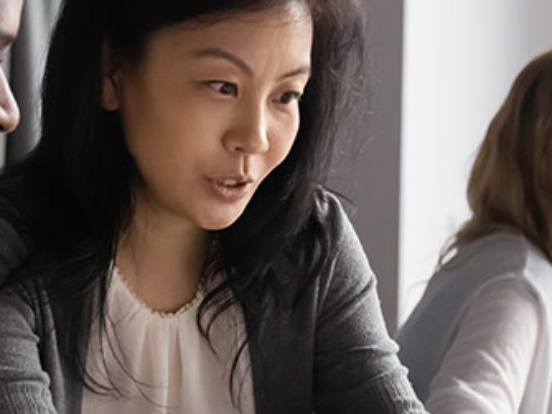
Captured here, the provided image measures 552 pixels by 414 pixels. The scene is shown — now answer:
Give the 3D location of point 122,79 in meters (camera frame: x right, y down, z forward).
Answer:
(-0.18, -0.15, 1.79)

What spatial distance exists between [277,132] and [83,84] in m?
0.23

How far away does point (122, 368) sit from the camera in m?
1.81

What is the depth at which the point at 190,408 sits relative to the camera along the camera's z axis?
1.83 meters

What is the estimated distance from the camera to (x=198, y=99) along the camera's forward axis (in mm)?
1713

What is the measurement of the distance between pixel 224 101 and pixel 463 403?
2.01ft

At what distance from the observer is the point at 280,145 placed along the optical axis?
1.76 meters

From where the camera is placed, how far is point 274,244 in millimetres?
1860

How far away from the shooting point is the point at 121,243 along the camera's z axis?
6.06 feet

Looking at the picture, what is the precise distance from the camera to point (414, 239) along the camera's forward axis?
340 cm

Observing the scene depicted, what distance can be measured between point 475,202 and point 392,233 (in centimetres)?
88

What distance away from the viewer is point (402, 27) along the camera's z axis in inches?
131

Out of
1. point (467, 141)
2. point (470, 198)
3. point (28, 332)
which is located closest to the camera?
point (28, 332)

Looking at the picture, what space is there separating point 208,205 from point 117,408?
267 mm

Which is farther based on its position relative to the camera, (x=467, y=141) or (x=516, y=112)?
(x=467, y=141)

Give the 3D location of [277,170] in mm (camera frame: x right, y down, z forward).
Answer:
(2, -44, 1875)

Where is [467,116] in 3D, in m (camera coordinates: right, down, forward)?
(0.44, -0.21, 3.56)

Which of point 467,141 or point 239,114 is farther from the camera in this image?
point 467,141

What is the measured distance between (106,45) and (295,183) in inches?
11.2

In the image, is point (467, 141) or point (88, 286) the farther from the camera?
point (467, 141)

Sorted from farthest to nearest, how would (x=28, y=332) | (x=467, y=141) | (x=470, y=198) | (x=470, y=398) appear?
(x=467, y=141)
(x=470, y=198)
(x=470, y=398)
(x=28, y=332)

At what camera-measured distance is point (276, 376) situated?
186 cm

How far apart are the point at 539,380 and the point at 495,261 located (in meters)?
0.19
